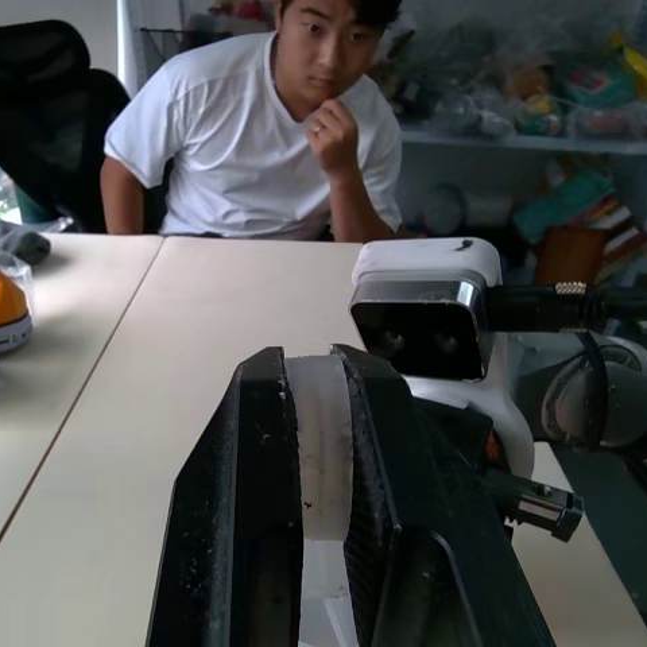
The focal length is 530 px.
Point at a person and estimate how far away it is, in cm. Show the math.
Pixel: (270, 128)
Opposite edges: (115, 121), (395, 121)
Apparent span = 395 − 115 = 280 px
Real span ≈ 52.6 cm
Depth = focal length × real span ÷ apparent span = 530 × 52.6 ÷ 280 = 99.6 cm
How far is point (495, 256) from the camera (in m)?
0.17
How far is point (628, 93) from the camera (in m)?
1.41
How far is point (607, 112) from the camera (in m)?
1.40
